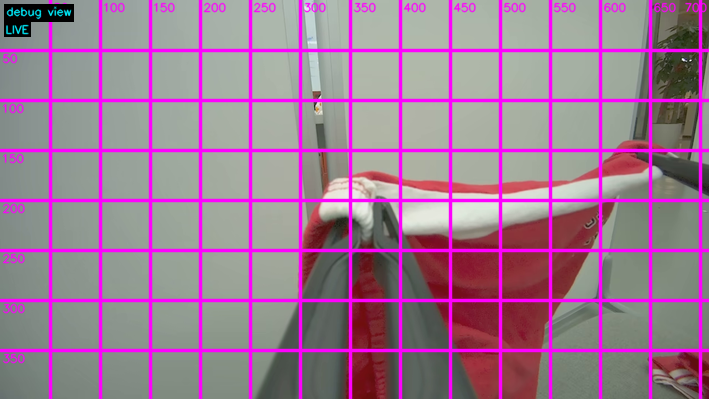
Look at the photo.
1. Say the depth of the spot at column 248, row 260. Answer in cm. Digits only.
46.5
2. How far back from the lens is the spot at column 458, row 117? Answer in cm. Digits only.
54.8
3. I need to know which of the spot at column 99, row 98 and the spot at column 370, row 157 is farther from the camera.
spot at column 370, row 157
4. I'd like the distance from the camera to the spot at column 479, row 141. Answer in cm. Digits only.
57.9
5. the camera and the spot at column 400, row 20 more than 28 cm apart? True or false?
True.
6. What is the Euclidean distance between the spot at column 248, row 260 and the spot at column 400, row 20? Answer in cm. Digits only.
49.1
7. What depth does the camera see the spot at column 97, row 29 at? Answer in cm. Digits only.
32.6
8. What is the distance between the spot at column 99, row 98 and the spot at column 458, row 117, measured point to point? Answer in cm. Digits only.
59.0
